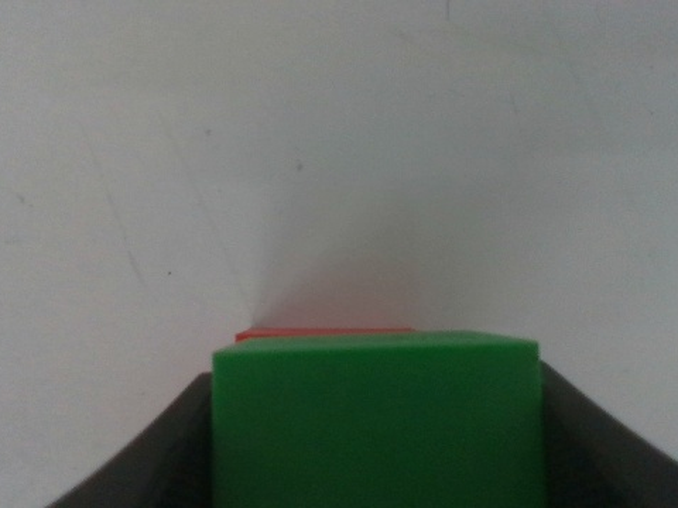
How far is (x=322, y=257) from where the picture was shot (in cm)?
19.6

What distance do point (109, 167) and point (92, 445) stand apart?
0.271ft

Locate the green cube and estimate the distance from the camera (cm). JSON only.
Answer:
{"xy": [379, 425], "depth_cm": 9.6}

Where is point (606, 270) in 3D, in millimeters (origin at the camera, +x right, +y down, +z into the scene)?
(84, 5, 200)

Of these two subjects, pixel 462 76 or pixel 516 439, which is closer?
pixel 516 439

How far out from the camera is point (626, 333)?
198 millimetres

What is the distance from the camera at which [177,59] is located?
200mm

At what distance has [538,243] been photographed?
19.9 centimetres

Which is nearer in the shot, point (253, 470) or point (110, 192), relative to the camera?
point (253, 470)

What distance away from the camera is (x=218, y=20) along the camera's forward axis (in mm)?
202

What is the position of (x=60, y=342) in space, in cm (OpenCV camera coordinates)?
(-8.2, 2.6, 19.1)

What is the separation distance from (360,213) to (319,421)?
0.110m

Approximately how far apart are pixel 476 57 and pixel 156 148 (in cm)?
10.5

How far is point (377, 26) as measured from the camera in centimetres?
20.4

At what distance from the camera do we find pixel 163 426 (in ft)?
0.313

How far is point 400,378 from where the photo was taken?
0.098m

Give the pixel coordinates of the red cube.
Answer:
[278,333]

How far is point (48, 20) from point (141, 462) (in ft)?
0.538
